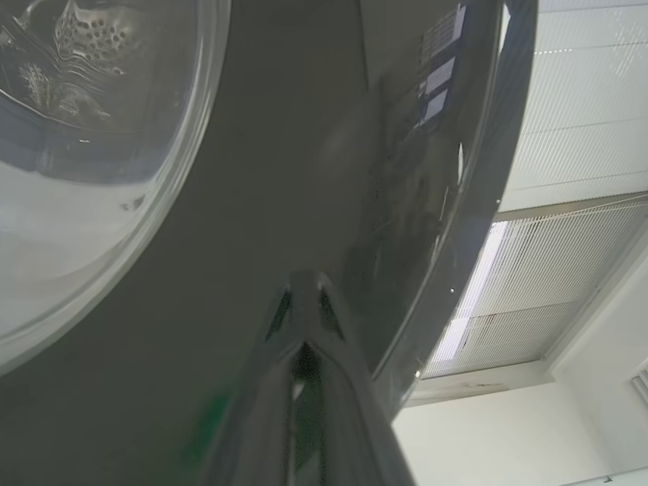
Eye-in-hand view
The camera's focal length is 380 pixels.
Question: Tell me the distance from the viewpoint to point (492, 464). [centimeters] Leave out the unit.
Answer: 230

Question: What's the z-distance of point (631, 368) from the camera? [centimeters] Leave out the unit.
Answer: 222

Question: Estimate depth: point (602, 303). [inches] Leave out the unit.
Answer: 91

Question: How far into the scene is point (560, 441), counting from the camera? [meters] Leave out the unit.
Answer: 2.39

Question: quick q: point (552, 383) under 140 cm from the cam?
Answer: no

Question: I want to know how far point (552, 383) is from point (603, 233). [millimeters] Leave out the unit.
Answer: 1195

